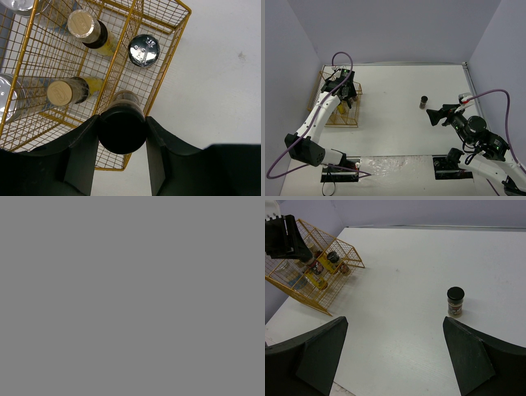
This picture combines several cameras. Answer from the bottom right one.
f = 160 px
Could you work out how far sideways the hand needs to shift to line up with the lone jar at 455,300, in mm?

148mm to the right, roughly.

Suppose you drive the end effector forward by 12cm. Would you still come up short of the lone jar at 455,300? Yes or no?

yes

